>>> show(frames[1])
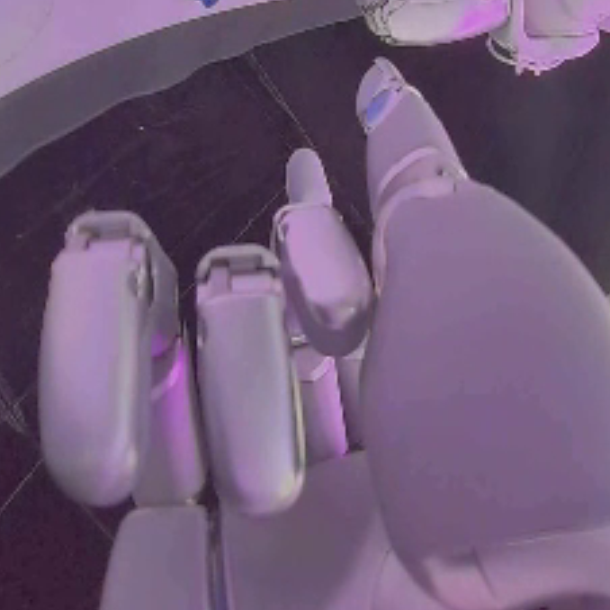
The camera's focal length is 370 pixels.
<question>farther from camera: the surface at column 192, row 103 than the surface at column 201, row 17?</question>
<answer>yes</answer>
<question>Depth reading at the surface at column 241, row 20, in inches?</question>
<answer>13.0 inches</answer>
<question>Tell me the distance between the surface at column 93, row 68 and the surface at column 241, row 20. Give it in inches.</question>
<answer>6.5 inches</answer>
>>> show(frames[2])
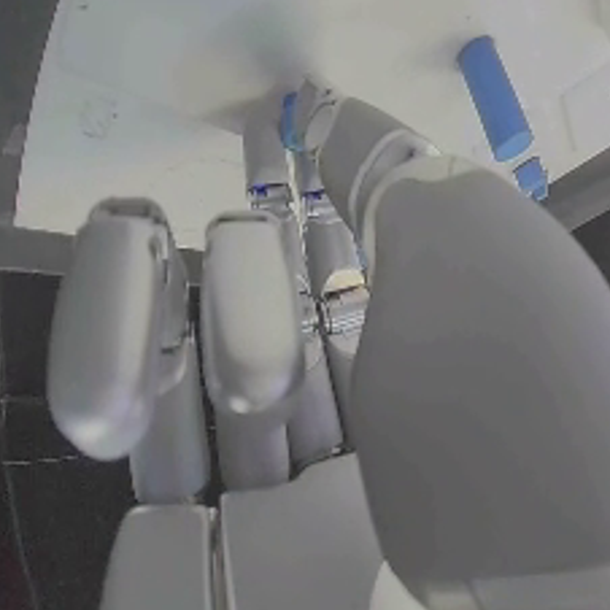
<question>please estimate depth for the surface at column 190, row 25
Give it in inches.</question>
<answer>4.1 inches</answer>
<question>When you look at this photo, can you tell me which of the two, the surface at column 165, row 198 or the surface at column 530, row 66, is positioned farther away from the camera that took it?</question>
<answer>the surface at column 165, row 198</answer>
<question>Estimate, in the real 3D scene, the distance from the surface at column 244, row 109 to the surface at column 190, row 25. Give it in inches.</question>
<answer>1.7 inches</answer>
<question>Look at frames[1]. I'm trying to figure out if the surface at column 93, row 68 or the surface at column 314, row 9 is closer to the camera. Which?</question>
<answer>the surface at column 93, row 68</answer>
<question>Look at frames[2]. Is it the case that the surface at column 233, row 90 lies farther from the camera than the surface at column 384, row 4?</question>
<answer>yes</answer>
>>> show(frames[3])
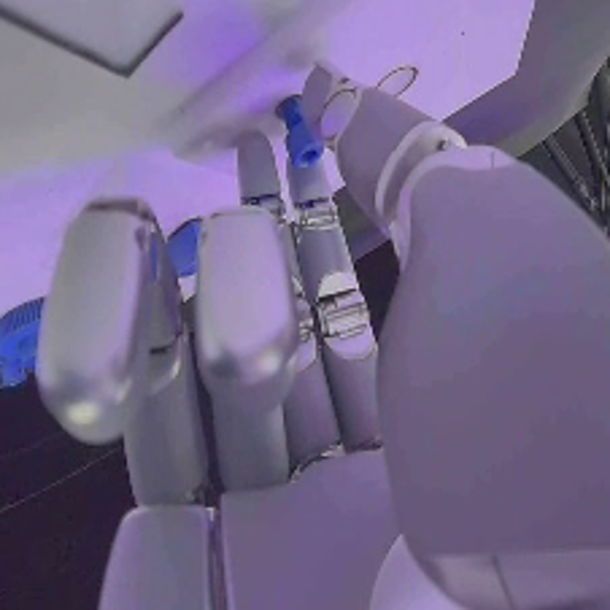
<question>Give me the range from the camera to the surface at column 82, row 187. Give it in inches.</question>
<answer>4.8 inches</answer>
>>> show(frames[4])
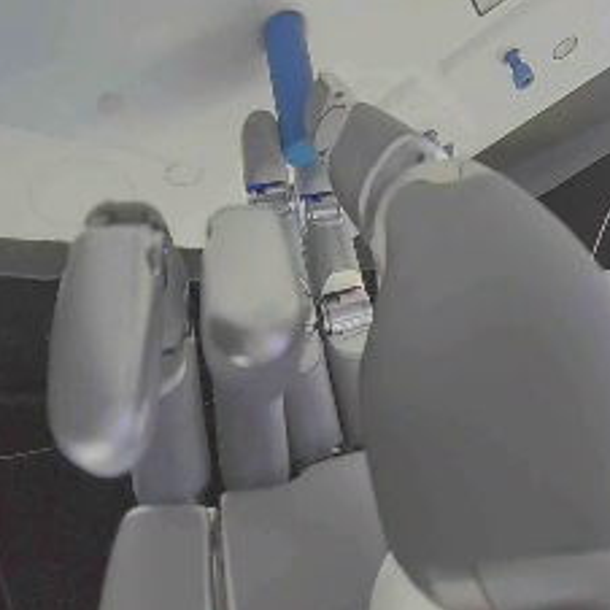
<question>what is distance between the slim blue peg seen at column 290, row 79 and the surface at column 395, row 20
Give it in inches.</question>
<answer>2.8 inches</answer>
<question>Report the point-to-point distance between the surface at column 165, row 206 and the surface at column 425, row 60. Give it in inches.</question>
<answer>7.2 inches</answer>
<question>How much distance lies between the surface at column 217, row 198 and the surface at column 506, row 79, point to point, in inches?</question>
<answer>8.5 inches</answer>
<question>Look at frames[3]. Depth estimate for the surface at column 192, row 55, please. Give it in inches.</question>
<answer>3.7 inches</answer>
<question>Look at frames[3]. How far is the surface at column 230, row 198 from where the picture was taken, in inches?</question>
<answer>7.1 inches</answer>
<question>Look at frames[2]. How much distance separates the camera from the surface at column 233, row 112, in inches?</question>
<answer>5.7 inches</answer>
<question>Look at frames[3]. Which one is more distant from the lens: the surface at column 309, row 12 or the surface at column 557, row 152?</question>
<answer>the surface at column 557, row 152</answer>
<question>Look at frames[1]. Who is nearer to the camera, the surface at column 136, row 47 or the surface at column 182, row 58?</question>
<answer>the surface at column 136, row 47</answer>
